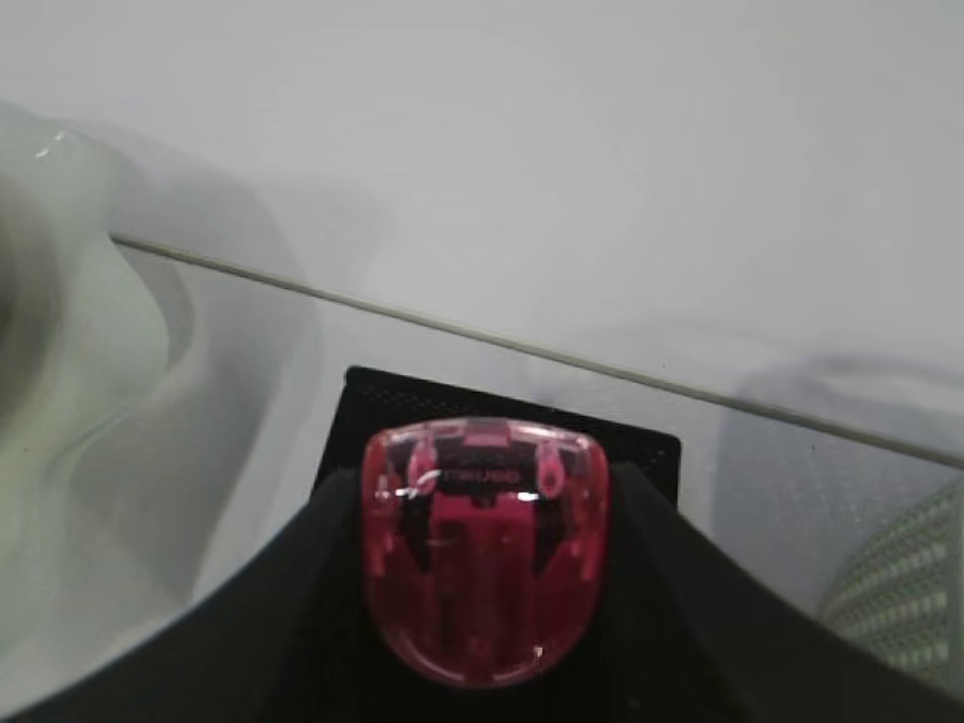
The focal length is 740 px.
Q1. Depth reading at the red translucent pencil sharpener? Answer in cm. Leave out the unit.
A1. 10.3

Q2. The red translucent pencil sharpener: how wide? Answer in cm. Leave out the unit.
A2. 3.5

